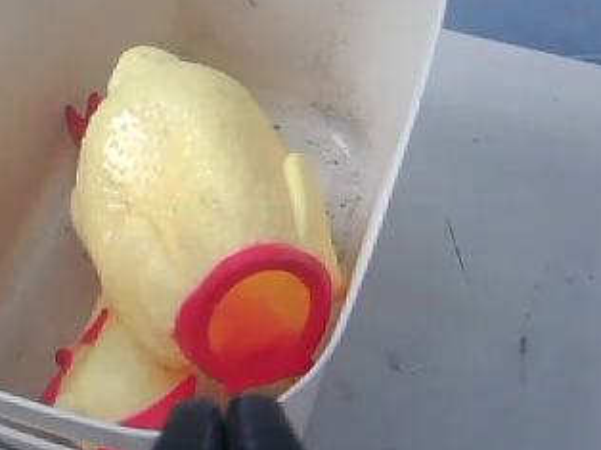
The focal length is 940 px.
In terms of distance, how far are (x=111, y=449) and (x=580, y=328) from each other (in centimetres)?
24.3

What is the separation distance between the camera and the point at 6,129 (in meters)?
0.40

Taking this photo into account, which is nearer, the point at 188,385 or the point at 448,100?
the point at 188,385

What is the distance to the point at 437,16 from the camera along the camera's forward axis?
0.33 meters

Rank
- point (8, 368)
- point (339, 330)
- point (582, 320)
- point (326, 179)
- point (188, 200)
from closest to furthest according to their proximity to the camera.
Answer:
point (339, 330) → point (188, 200) → point (8, 368) → point (582, 320) → point (326, 179)

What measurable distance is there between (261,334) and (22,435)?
0.09 meters

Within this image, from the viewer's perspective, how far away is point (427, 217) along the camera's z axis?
46.0cm

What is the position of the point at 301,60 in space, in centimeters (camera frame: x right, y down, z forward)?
(0.0, -8.1, 46.2)

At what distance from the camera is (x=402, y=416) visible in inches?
15.93

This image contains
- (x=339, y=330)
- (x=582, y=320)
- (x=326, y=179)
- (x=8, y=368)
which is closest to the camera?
(x=339, y=330)

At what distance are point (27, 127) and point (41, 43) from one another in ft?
0.13

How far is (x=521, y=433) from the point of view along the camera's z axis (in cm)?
40.4

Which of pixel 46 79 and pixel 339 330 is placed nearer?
pixel 339 330

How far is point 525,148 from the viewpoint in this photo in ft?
1.59

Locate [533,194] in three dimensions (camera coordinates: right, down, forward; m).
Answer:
(0.112, -0.015, 0.469)

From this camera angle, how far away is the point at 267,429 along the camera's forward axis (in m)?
0.10

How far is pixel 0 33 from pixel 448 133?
0.751 ft

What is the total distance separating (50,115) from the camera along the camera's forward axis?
1.425 feet

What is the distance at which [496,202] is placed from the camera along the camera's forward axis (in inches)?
18.36

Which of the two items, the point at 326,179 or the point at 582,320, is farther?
the point at 326,179

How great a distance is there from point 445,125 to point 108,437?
289 millimetres

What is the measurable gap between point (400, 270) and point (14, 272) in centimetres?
17.8

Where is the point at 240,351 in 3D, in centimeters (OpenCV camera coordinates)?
(-1.8, 3.7, 27.7)
